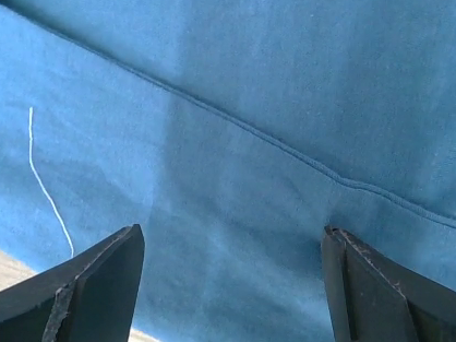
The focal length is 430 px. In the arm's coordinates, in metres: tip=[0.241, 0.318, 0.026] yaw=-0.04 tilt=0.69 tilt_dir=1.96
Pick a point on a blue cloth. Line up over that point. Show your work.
Blue cloth: pixel (240, 92)
Where the gripper would land: (240, 234)
Error right in the image ≈ -0.002 m
Error up in the image ≈ 0.050 m
Image right, in the arm's axes = (cos(yaw), sin(yaw)) = (cos(-0.04), sin(-0.04)) = (0.999, -0.040)
Image up, in the arm's axes = (-sin(yaw), cos(yaw)) = (0.040, 0.999)
Move = error right * image right + error up * image up = -0.002 * (0.999, -0.040) + 0.050 * (0.040, 0.999) = (0.000, 0.050) m
New position = tip + move = (0.241, 0.318) + (0.000, 0.050) = (0.241, 0.368) m
Distance to move = sqrt(0.000^2 + 0.050^2) = 0.050 m
Lined up already (within 0.02 m)? 0.050 >= 0.02, so no
